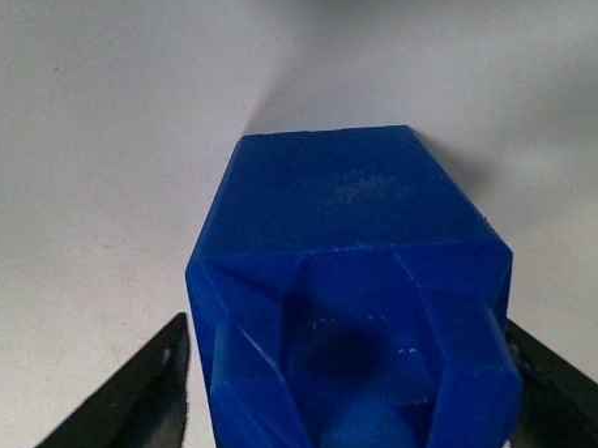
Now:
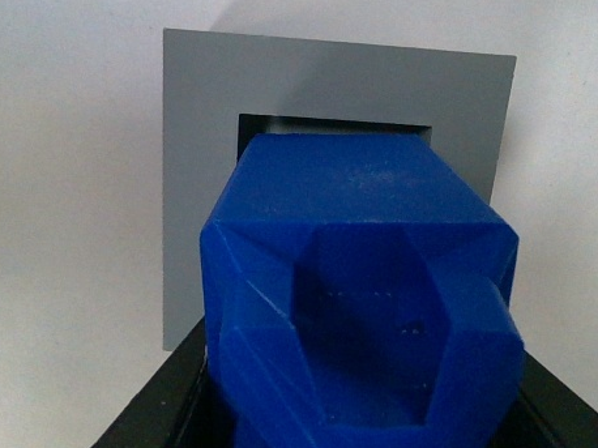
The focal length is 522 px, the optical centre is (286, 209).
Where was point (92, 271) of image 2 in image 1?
out of view
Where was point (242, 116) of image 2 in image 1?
moved
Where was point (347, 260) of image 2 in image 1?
moved
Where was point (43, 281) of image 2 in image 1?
out of view
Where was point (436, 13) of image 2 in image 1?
out of view
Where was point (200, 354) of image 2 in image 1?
on the gripper
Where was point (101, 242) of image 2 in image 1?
out of view
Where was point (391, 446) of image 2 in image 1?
on the gripper
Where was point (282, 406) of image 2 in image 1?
on the gripper
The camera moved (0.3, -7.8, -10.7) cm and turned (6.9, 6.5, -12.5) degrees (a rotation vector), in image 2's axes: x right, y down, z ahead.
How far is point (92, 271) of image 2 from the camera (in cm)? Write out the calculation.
Same point in image 1: out of view, so can't triangulate
Estimated depth ~ 22.5 cm
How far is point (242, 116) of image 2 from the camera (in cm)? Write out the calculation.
Same point in image 1: it moved, so can't triangulate
Estimated depth ~ 13.4 cm
